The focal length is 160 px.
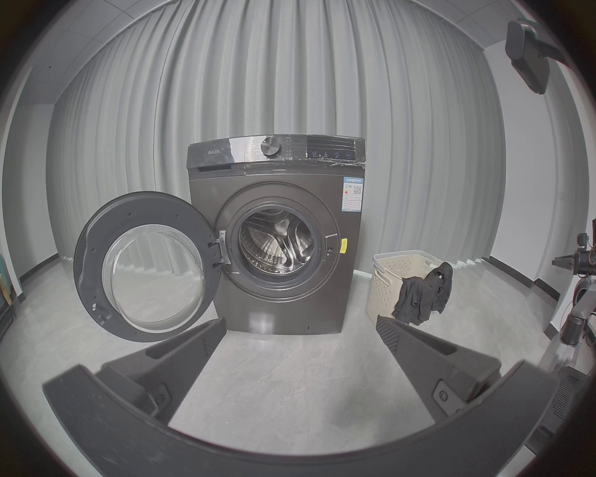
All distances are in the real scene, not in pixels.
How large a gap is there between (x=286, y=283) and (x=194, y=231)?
37.6 cm

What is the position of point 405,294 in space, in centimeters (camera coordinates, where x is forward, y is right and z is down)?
(55.7, 43.7, 22.8)

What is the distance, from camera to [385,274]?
660 mm

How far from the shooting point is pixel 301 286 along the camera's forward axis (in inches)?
24.11

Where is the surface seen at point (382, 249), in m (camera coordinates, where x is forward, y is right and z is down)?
(1.224, 0.690, 0.096)

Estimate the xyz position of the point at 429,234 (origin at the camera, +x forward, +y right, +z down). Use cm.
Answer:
(115.2, 114.0, -3.0)

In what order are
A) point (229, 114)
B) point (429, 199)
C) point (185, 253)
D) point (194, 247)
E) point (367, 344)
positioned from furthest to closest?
point (429, 199) → point (229, 114) → point (367, 344) → point (194, 247) → point (185, 253)

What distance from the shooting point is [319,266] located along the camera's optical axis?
23.13 inches

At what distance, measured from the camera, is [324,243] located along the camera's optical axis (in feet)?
1.838

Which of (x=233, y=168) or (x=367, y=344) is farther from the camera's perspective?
(x=367, y=344)

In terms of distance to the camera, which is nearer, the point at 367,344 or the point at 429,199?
the point at 367,344

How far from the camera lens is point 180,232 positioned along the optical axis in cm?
40.8

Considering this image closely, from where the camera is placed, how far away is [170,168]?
0.908 m

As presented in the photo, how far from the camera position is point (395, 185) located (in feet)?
3.420

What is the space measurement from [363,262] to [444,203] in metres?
0.857

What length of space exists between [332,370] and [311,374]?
3.57 inches

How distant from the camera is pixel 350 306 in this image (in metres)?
0.921

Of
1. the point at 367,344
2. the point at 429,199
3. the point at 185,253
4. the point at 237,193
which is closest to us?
the point at 185,253

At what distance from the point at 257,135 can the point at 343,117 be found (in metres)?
0.780

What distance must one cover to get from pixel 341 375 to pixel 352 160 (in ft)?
2.617

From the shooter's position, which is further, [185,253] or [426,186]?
[426,186]

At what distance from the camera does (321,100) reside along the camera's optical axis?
80.0cm

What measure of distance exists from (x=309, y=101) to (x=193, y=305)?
48.59 inches
